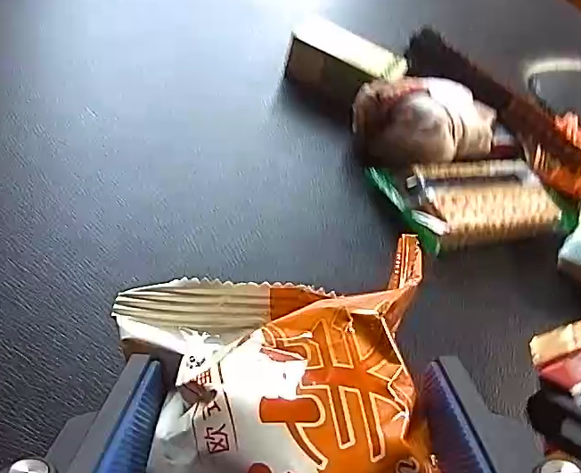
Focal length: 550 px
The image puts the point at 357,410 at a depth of 4 inches.
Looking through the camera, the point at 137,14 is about 14 inches away.
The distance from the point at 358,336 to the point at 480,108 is 10 inches.
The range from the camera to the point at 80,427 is 4 inches.
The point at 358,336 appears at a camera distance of 4 inches.
